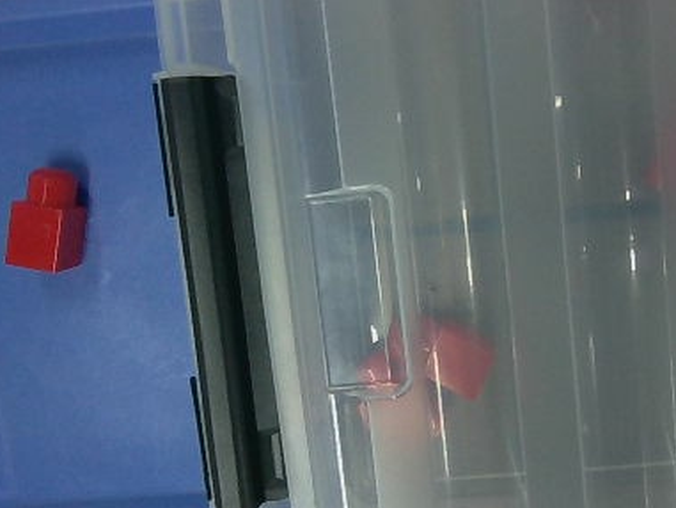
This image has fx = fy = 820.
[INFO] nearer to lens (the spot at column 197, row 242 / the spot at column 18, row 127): The spot at column 197, row 242
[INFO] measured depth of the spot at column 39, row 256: 49.6 centimeters
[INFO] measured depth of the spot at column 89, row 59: 50.2 centimeters
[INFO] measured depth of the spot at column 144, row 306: 52.0 centimeters
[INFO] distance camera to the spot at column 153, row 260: 51.5 centimeters
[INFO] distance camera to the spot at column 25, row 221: 49.3 centimeters
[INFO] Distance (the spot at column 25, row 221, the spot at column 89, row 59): 10.2 centimeters
